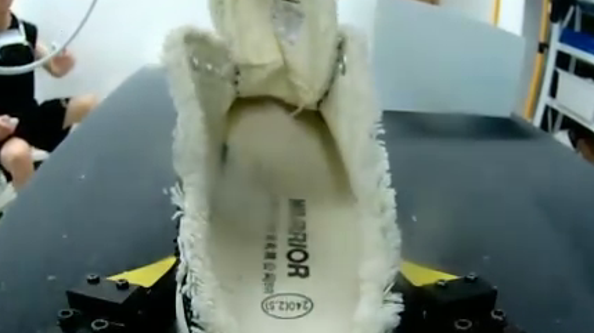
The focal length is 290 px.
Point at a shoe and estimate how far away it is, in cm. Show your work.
Location: (288, 306)
Endpoints: (174, 194), (389, 184)
Apparent size = √((389 - 174)² + (194 - 184)²) = 215 px
Real size ≈ 7.4 cm
Distance from the camera = focal length · real size / apparent size = 290 · 7.4 / 215 = 10.0 cm
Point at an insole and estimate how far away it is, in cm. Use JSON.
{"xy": [285, 250], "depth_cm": 11.4}
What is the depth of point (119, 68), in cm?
136.8
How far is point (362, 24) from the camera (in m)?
0.32
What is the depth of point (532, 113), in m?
1.51
